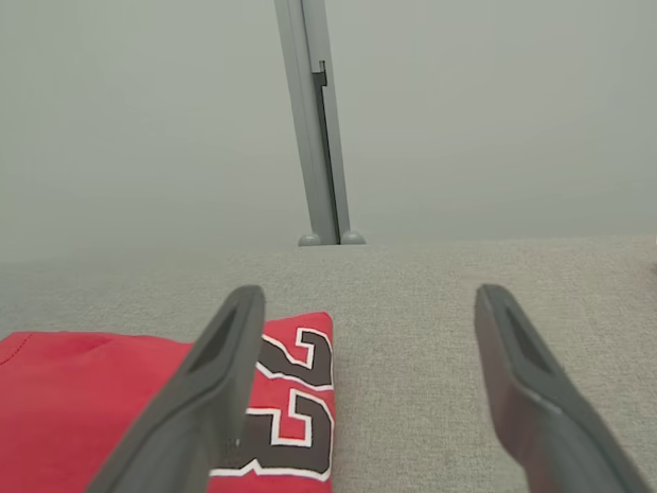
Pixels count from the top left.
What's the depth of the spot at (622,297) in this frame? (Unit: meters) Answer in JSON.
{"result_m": 0.345}

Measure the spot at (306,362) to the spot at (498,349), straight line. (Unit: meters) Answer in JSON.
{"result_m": 0.184}

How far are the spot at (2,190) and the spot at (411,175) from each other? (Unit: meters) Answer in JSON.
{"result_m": 0.686}

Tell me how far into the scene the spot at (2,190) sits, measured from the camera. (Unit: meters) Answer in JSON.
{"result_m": 0.911}

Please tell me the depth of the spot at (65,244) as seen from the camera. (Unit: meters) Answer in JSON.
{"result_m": 0.935}

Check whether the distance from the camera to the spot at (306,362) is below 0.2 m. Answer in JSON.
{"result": false}

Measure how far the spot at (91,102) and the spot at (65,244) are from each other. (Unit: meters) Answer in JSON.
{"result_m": 0.262}

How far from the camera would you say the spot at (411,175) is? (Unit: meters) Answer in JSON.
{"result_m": 0.784}

